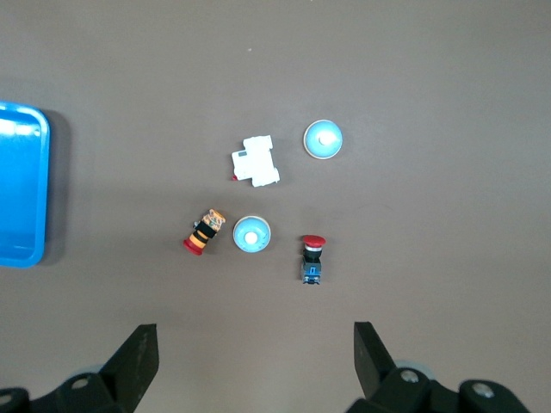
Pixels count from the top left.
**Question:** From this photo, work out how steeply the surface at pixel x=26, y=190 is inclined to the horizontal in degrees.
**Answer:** about 1 degree

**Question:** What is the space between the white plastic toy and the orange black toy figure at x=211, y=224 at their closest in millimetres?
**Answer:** about 62 mm

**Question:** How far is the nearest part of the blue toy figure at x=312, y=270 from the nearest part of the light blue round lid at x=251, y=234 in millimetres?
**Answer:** about 56 mm

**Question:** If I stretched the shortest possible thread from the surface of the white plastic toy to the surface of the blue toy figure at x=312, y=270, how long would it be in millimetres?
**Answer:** about 106 mm

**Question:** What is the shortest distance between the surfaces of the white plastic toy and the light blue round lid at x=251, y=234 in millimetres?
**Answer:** about 53 mm

